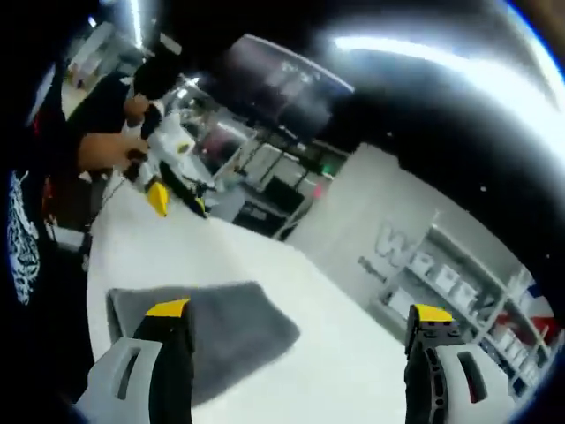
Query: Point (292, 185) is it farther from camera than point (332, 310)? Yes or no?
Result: yes
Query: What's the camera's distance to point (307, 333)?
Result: Along the camera's viewing axis, point (307, 333) is 0.45 m out.
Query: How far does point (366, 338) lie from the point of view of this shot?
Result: In camera coordinates, point (366, 338) has a depth of 0.63 m.
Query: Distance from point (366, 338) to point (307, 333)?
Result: The Euclidean distance from point (307, 333) to point (366, 338) measures 0.37 m.
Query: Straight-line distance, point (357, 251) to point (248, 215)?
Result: Going straight from point (357, 251) to point (248, 215) covers 1.65 m.
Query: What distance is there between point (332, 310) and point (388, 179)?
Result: Measured point to point, point (332, 310) and point (388, 179) are 2.65 m apart.
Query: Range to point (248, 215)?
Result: Point (248, 215) lies at roughly 2.51 m from the camera.
